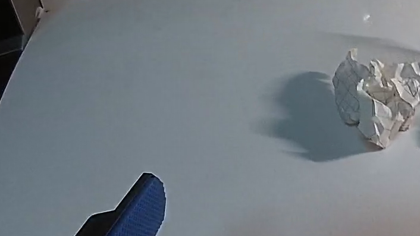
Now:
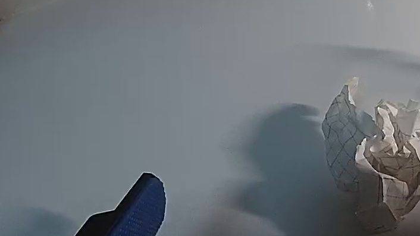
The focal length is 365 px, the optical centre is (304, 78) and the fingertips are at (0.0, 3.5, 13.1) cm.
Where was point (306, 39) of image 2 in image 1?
[315, 29]
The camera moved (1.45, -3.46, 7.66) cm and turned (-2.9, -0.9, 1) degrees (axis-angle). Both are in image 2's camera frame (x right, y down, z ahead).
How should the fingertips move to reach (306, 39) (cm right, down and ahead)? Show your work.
Same point in image 1: (315, 29)
Lens distortion: small
Without the rotation = (315, 29) rotated by (2.9, 0.9, -1) degrees = (320, 10)
Shift in y = 10 - 39 = -29 px
Pixels from centre = 10 - 78 = -68 px
Depth = (focal length * move down - pixels from centre * move ahead) / shift = (365 * (-3.46) - (-68) * 7.66) / (-29) = (-1262.9 - (-520.88)) / (-29) = -742.02 / (-29) = 25.6 cm
Right of the camera = (x - centre x) * depth / focal length = (306 - 304) * 25.6 / 365 = 0.1 cm
Down from the camera = (y - centre y) * depth / focal length = (39 - 78) * 25.6 / 365 = -2.7 cm
Offset = (right, down, depth) - fingertips = (0.1, -2.7, 25.6) - (0.0, 3.5, 13.1) = (0.1, -6.2, 12.5) cm
Between the fingers? no
